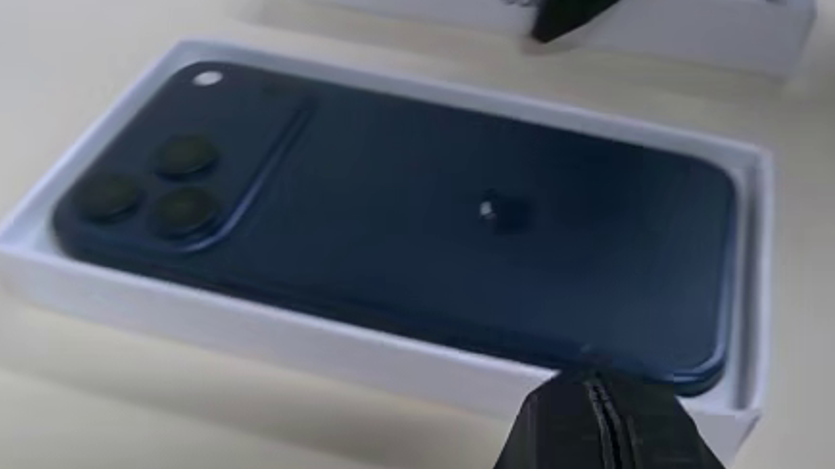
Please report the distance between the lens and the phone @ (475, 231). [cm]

18cm.

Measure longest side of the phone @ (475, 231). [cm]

15cm.

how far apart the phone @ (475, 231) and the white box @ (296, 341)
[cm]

5cm.

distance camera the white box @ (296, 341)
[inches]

6in.

